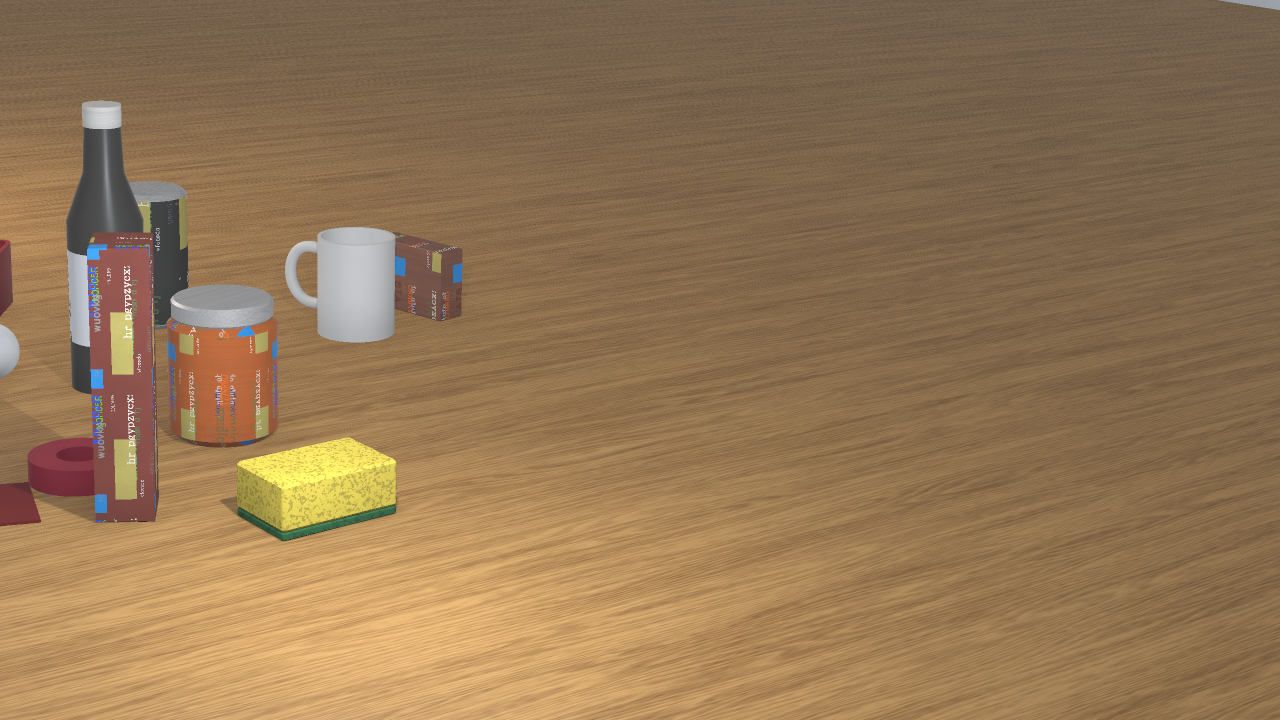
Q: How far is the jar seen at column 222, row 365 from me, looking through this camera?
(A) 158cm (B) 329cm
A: (A)
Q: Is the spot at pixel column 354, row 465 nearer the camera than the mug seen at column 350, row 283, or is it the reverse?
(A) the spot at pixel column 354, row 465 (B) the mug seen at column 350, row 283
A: (A)
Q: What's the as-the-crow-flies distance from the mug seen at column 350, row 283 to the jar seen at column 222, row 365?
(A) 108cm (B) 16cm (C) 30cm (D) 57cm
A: (C)
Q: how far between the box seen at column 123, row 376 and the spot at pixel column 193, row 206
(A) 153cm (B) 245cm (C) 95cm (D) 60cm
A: (C)
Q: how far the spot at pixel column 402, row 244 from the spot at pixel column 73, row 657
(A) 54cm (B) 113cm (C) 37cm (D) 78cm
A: (D)
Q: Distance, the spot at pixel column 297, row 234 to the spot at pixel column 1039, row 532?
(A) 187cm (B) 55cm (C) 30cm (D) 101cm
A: (D)
